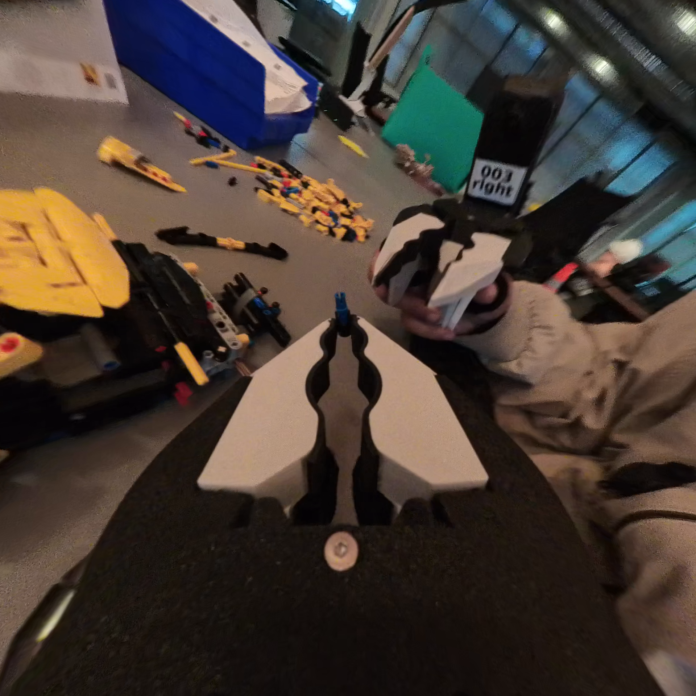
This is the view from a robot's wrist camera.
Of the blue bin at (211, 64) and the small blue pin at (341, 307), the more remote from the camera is the blue bin.
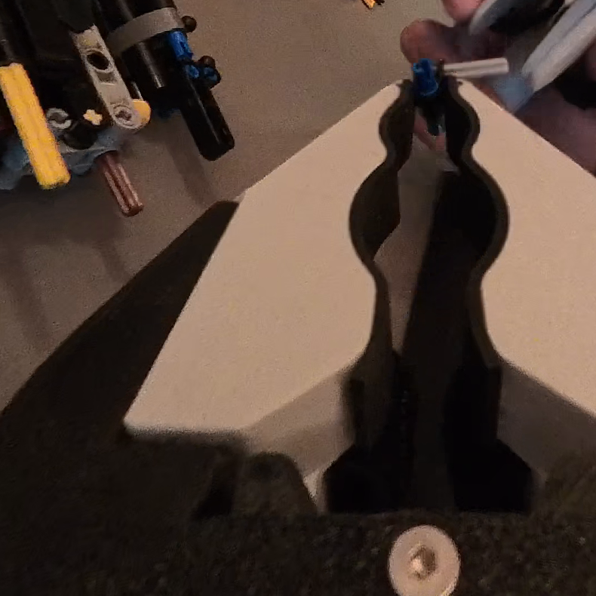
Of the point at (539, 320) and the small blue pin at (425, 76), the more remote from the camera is the small blue pin at (425, 76).
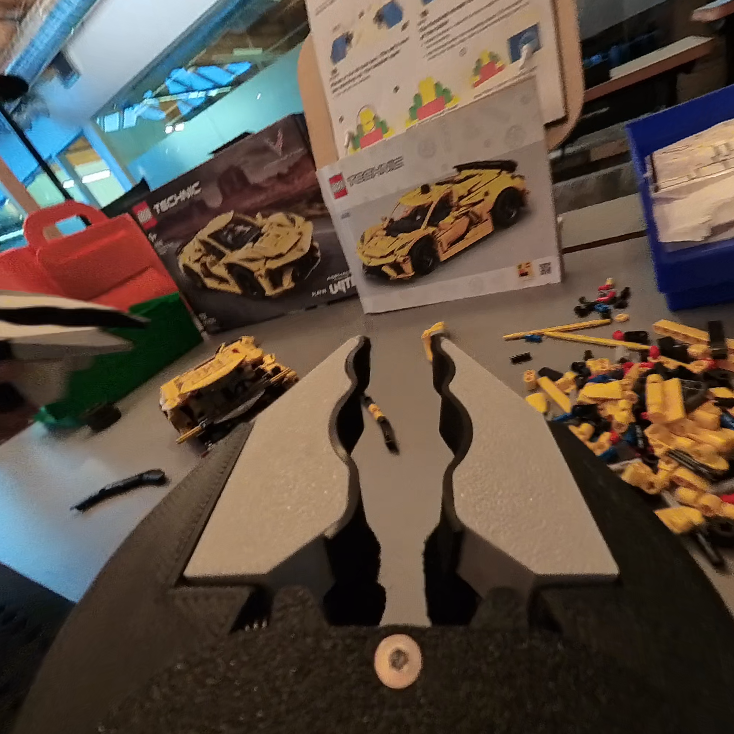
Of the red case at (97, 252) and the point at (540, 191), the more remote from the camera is the red case at (97, 252).
